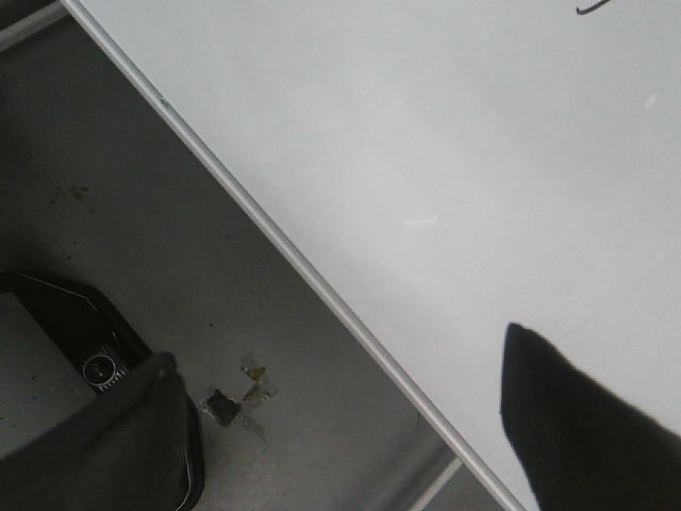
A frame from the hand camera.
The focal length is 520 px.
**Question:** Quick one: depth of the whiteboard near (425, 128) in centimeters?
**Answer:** Roughly 35.0 centimetres from the viewpoint.

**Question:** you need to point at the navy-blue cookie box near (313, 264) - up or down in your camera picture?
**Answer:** I can't find the navy-blue cookie box in this picture.

